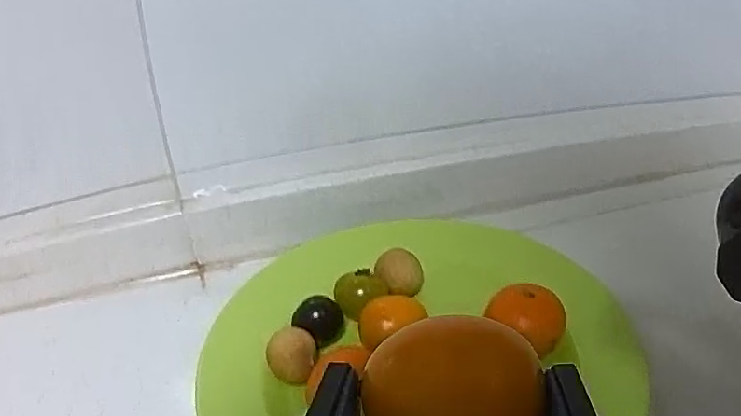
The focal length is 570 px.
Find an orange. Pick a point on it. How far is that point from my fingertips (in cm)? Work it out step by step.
Where the fingertips would meet: pixel (448, 381), depth: about 13.1 cm
Orange: pixel (453, 391), depth: about 10.5 cm
Forward = object depth - fingertip depth = 10.5 - 13.1 = -2.6 cm
Right of the fingertips: about 0.1 cm
Down from the fingertips: about -0.5 cm
Total distance = sqrt(forward^2 + right^2 + down^2) = sqrt((-2.6)^2 + 0.1^2 + (-0.5)^2) = 2.6 cm
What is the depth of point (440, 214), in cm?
38.8
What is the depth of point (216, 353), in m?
0.261
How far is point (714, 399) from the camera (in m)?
0.266
